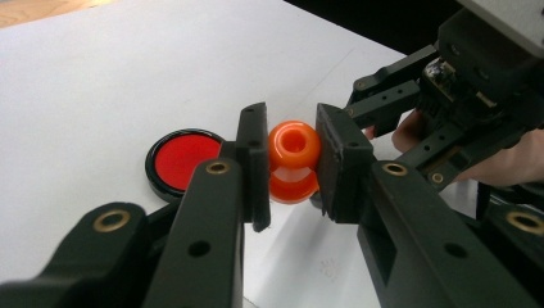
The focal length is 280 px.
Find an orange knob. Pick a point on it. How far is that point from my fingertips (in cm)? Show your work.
Where the fingertips would meet: pixel (284, 142), depth ≈ 10.8 cm
Orange knob: pixel (293, 137), depth ≈ 10.4 cm
Forward = object depth - fingertip depth = 10.4 - 10.8 = -0.4 cm
Right of the fingertips ≈ 0.3 cm
Down from the fingertips ≈ -0.1 cm
Total distance = √(forward² + right² + down²) = √((-0.4)² + 0.3² + (-0.1)²) = 0.5 cm
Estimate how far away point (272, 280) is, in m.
0.181
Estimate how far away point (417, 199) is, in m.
0.064
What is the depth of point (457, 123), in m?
0.154
